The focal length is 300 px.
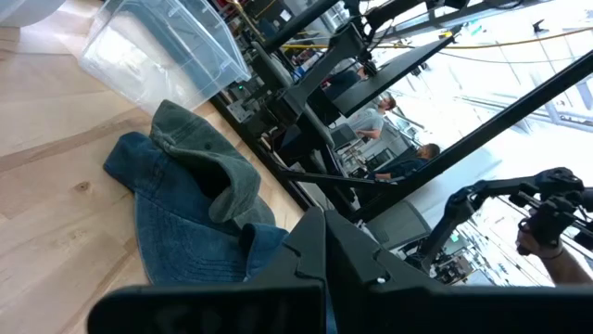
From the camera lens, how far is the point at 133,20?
0.37 meters

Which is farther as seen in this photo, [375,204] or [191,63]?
[375,204]

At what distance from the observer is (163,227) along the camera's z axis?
0.853 feet

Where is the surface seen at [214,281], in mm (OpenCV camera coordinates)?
(-77, 101, 271)

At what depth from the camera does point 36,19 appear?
0.28 m

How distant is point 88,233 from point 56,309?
0.05 meters

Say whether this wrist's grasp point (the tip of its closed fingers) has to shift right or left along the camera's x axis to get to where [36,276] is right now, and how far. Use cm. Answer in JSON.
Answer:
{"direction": "left", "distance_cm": 15.7}

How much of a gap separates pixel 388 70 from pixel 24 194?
1.20 meters

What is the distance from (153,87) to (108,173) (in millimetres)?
167

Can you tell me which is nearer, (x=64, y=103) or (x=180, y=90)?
(x=64, y=103)

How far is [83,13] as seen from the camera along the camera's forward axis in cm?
33.7

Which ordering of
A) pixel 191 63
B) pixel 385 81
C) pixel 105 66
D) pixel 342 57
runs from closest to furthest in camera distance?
pixel 105 66, pixel 191 63, pixel 342 57, pixel 385 81

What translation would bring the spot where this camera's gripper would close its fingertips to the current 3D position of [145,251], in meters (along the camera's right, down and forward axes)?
(-0.129, 0.044, 0.122)

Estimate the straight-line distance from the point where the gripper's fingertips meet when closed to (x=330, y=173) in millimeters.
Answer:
1045

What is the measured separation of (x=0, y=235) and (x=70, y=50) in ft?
0.67

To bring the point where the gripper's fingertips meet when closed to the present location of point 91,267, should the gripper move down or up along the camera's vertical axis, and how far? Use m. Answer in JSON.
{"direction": "down", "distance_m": 0.044}

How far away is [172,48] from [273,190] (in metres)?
0.39

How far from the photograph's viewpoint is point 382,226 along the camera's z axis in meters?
2.26

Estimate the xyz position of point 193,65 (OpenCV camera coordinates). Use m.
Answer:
(-0.150, -0.148, 0.422)

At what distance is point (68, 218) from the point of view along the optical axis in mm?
198

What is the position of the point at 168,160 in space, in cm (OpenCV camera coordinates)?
(-13.3, -0.9, 30.4)

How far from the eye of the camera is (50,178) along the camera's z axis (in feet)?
0.67

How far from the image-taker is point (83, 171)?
0.23 m

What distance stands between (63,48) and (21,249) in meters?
0.21

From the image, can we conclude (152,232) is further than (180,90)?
No

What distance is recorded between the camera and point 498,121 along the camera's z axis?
734 mm

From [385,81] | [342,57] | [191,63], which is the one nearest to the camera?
[191,63]
